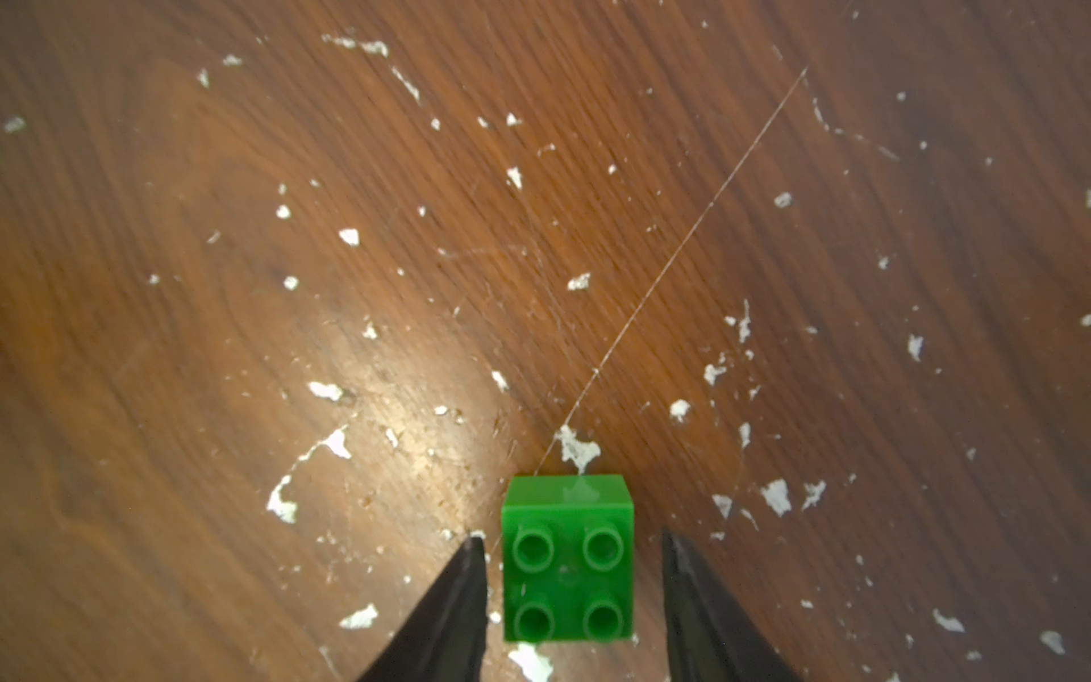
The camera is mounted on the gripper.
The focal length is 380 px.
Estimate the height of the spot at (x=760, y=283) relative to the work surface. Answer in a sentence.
Its height is 0.0 cm.
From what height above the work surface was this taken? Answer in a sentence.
The camera is at 10.8 cm.
